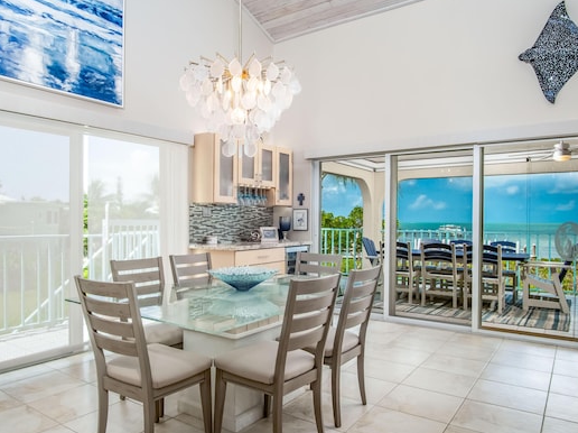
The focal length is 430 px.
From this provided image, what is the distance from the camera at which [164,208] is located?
452 cm

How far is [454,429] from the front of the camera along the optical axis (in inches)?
98.5

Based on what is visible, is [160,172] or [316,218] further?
[316,218]

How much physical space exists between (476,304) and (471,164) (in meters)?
1.51

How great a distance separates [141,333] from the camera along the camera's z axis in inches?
75.2

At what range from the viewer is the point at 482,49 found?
15.2 ft

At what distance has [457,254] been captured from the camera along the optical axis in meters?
5.02

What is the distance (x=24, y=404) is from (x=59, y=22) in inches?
117

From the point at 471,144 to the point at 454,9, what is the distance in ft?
4.82

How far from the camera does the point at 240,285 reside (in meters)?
2.86

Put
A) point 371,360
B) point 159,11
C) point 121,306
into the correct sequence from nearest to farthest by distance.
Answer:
point 121,306 < point 371,360 < point 159,11

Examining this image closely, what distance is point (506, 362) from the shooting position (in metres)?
3.71

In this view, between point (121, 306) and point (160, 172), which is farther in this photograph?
point (160, 172)

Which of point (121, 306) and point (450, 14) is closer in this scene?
point (121, 306)

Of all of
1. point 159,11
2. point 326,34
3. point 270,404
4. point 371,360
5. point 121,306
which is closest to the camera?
point 121,306

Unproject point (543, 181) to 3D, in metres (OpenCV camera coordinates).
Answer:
(2.57, -0.35, 4.50)

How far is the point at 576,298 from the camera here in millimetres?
4399

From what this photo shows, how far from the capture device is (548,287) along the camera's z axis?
15.2 feet

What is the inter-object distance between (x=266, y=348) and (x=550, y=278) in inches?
141

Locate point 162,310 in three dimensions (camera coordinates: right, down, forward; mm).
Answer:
(-709, 526, 2374)

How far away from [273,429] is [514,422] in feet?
5.04

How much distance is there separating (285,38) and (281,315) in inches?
188

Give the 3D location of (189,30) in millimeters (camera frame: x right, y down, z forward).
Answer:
(-1117, -2079, 4818)
